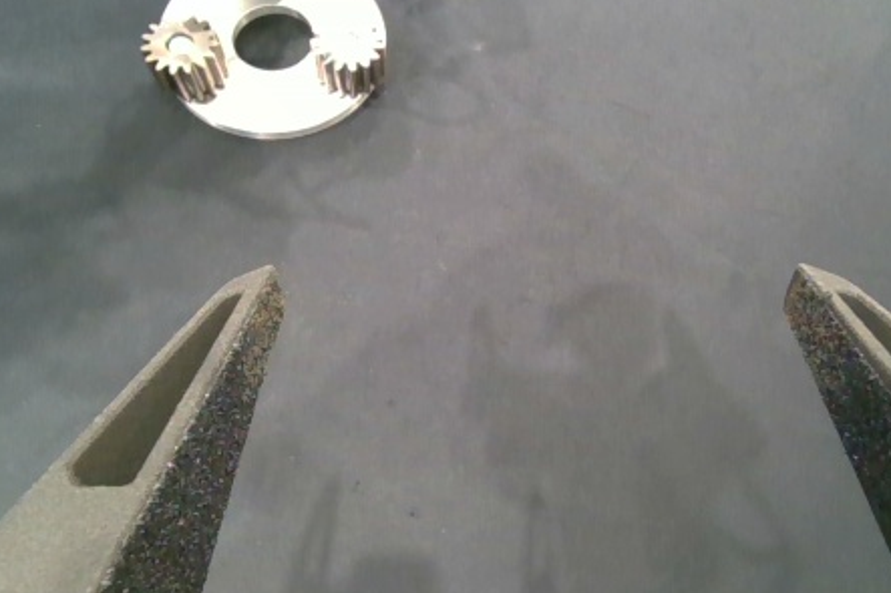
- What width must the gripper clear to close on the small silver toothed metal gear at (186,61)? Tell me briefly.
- roughly 4.1 cm
